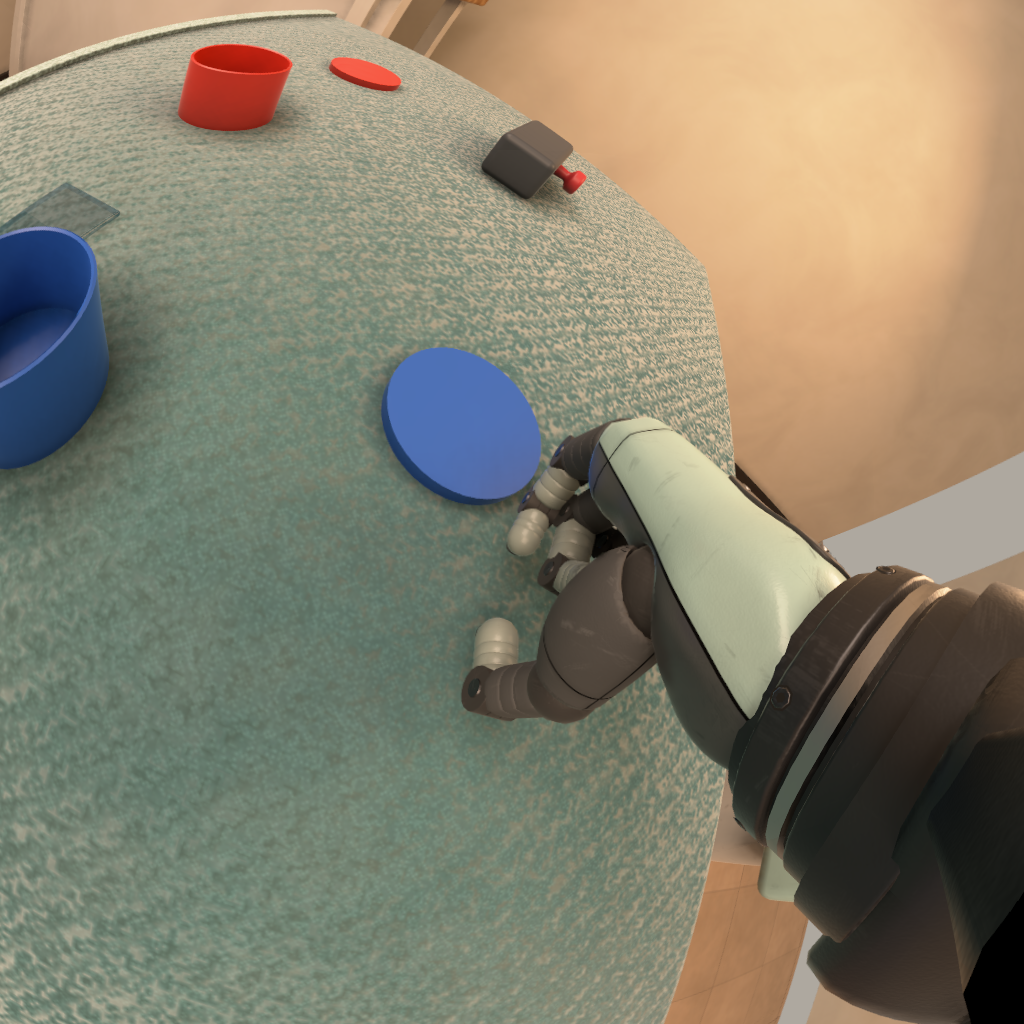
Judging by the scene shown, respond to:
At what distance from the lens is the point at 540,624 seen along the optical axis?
21.1cm

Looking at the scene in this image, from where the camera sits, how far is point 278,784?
0.12 m

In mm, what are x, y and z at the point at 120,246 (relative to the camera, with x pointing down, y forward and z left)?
(-133, 143, 196)

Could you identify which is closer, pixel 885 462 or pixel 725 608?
pixel 725 608

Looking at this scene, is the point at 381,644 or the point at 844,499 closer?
the point at 381,644

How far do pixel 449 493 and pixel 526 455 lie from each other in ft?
0.17

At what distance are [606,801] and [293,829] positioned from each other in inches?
5.76

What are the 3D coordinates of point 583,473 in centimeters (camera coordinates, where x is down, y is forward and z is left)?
(-1.4, 16.7, -2.6)

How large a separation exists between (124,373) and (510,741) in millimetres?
225

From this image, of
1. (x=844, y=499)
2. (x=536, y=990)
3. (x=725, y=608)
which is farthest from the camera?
(x=844, y=499)

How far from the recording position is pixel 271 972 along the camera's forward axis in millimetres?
88

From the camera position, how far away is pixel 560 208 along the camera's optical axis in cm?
40.9

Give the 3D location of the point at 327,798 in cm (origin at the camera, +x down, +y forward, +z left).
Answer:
(10.1, 13.1, 6.5)

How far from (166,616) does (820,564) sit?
18.4cm

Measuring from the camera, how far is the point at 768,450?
5.886 feet

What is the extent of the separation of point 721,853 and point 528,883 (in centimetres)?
37.8

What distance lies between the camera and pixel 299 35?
12.04 inches

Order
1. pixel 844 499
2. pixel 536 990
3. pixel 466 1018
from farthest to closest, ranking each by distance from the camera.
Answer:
pixel 844 499 > pixel 536 990 > pixel 466 1018

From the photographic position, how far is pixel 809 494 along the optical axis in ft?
6.28

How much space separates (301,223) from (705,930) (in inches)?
77.84

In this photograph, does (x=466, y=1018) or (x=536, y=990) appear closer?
(x=466, y=1018)

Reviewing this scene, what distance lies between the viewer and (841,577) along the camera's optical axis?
0.07m

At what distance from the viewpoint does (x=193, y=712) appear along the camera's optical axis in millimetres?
117
